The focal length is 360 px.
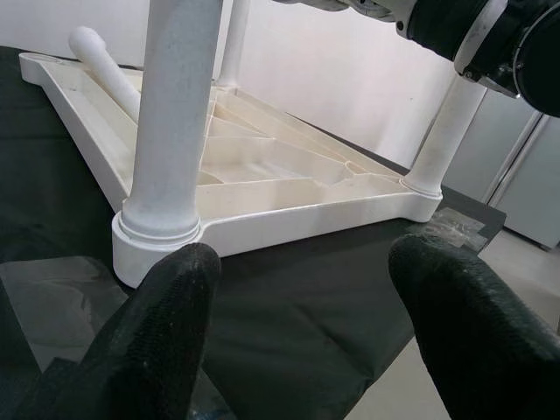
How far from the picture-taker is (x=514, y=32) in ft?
0.675

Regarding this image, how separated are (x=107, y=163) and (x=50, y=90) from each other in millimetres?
234

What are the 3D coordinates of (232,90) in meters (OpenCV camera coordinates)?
(-0.095, -0.223, 0.666)

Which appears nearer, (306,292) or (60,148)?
(306,292)

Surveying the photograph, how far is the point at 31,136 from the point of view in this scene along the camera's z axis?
0.368 metres

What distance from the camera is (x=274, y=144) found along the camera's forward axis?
463 millimetres

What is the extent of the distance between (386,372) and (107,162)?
25.3 centimetres

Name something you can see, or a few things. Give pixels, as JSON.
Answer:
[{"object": "loose leg", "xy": [104, 65]}]

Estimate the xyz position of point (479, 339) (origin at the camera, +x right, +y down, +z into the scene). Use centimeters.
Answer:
(3.6, 2.4, 6.5)

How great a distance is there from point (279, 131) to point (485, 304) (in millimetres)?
490

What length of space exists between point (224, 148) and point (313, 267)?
19.9 centimetres

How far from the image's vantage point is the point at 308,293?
0.888 ft

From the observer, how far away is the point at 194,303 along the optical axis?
8.0 centimetres

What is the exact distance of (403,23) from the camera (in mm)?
247

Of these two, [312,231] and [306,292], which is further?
[312,231]

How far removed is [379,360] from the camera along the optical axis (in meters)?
0.232

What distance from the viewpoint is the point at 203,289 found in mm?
86

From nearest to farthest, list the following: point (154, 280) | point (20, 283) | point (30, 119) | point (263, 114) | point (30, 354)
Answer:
point (154, 280) < point (30, 354) < point (20, 283) < point (30, 119) < point (263, 114)
